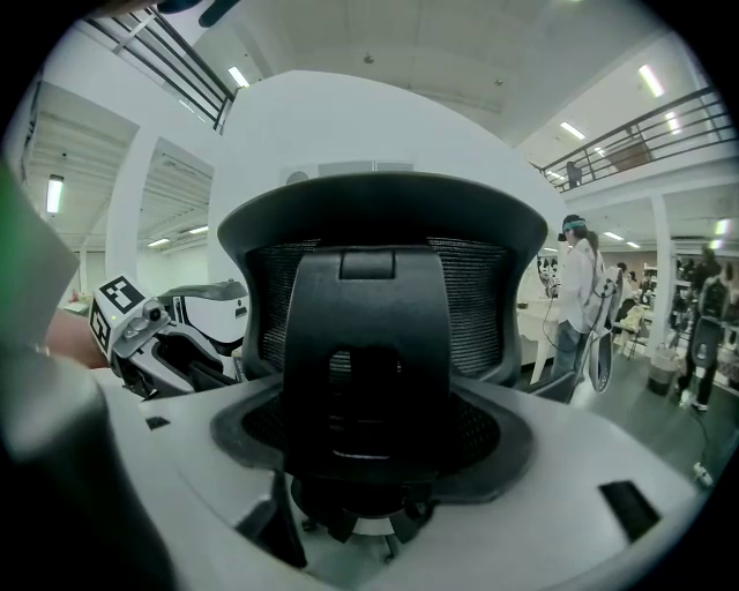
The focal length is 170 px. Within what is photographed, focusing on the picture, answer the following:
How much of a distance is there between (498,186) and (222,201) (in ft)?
8.036

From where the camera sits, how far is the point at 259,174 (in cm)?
108.9

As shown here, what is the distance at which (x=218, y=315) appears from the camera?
928 millimetres

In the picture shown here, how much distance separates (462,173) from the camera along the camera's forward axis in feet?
3.784

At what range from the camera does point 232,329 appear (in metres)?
1.018

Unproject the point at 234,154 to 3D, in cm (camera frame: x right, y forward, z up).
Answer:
(-120.1, 105.6, 122.9)

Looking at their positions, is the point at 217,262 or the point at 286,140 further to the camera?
the point at 217,262

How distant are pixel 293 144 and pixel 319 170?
0.355 m

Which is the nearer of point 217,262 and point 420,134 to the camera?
point 420,134

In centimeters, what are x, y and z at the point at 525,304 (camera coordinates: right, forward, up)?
(153.5, 137.8, -11.6)

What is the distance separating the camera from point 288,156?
1054mm

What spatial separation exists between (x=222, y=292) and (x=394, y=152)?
1.578m

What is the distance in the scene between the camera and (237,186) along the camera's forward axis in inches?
43.81

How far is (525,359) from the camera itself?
4.830ft

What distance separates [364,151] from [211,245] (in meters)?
1.653

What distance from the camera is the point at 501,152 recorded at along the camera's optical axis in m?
1.159
